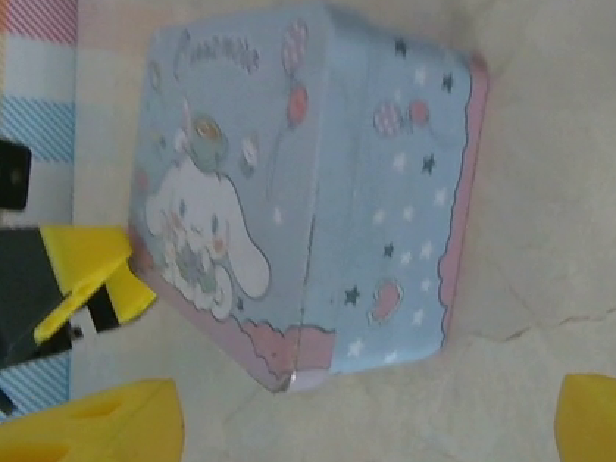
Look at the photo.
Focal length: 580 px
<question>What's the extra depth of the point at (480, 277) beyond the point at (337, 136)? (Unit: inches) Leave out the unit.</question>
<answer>1.5</answer>
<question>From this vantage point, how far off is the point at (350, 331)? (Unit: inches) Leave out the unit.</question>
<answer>7.8</answer>
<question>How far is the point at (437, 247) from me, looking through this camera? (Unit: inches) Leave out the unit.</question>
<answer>8.4</answer>
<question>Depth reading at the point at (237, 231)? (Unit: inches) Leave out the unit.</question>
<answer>8.6</answer>
